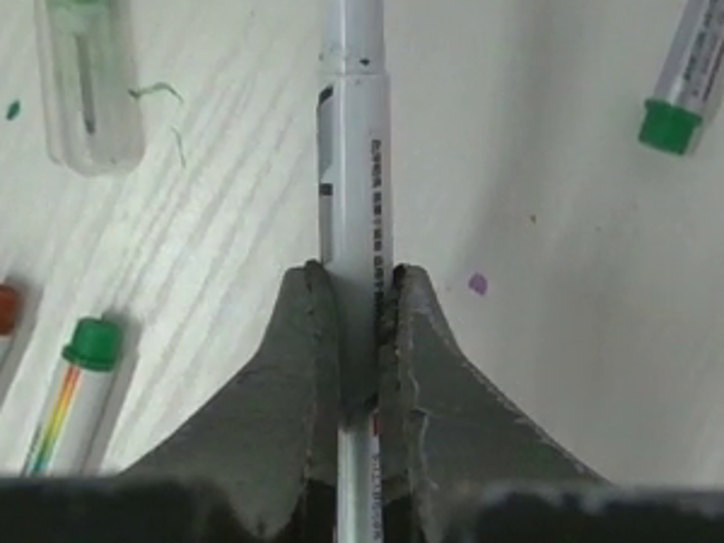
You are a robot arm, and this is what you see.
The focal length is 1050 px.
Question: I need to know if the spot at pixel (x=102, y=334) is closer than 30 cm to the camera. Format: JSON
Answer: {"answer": true}

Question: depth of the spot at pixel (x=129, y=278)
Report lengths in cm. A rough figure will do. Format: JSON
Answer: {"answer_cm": 21}

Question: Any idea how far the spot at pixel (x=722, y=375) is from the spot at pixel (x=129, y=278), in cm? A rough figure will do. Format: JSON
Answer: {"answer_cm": 11}

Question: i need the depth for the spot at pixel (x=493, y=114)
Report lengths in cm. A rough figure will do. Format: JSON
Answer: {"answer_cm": 19}

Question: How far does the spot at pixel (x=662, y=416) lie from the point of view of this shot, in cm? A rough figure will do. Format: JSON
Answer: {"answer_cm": 19}

